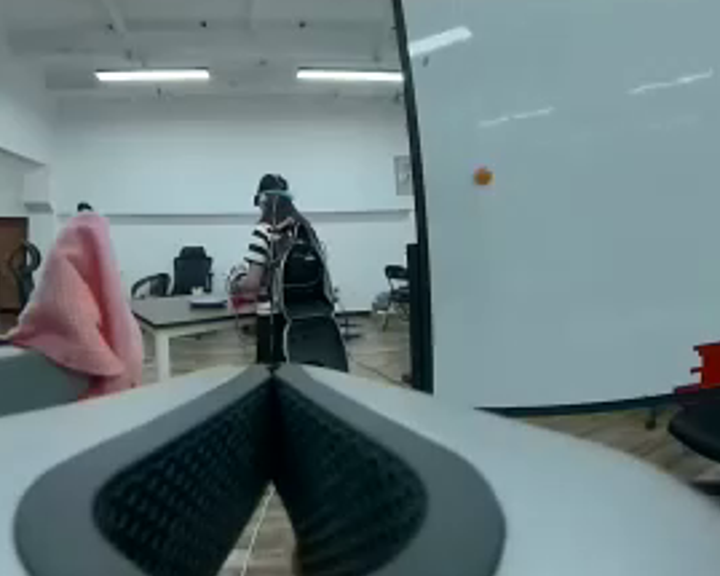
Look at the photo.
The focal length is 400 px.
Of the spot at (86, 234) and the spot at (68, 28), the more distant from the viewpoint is the spot at (68, 28).
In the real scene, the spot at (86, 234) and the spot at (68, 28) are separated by 4.57 m, point to point.
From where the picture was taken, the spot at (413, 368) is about 0.81 m away.
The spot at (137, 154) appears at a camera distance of 4.28 m.
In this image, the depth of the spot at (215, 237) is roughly 4.71 m.
